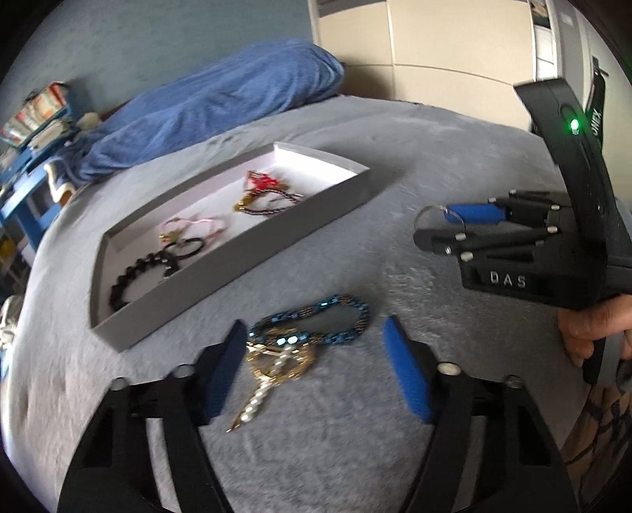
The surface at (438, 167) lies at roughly 12.0 inches from the camera.
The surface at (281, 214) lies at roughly 7.3 inches from the camera.
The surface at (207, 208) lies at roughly 11.3 inches from the camera.
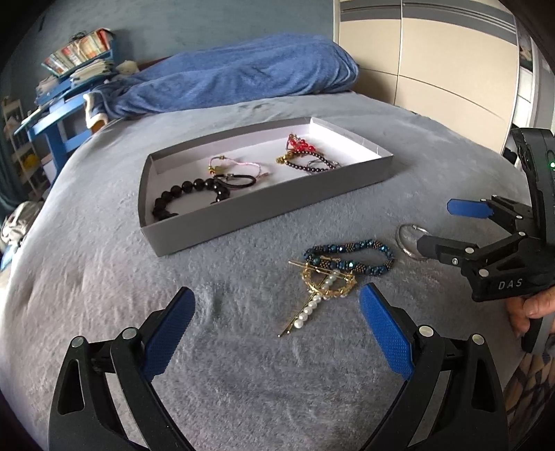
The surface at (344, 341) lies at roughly 4.5 inches from the camera.
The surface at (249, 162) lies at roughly 11.5 inches from the camera.
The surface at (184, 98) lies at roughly 29.8 inches from the camera.
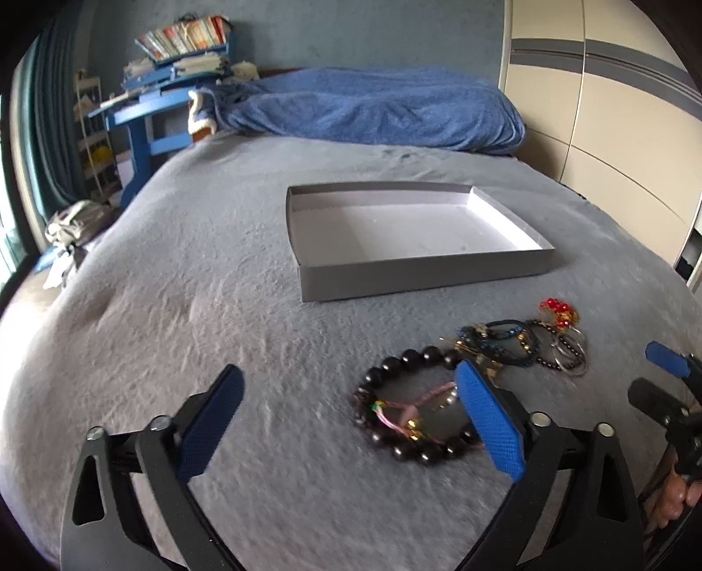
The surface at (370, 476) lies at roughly 4.6 inches from the camera.
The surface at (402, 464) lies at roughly 4.9 inches from the camera.
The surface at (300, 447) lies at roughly 5.1 inches from the camera.
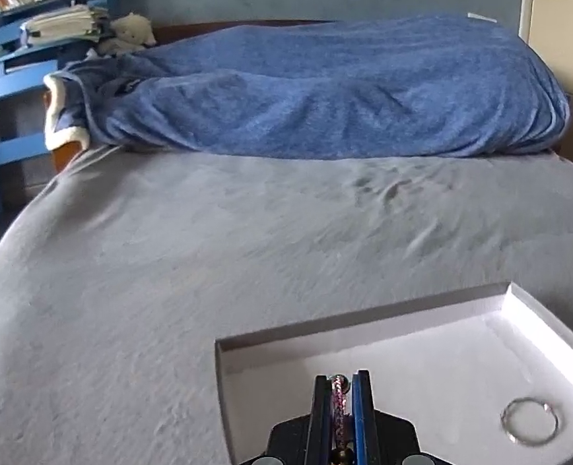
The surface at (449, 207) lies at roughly 25.0 inches from the camera.
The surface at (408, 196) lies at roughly 26.6 inches from the camera.
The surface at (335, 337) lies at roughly 13.1 inches from the camera.
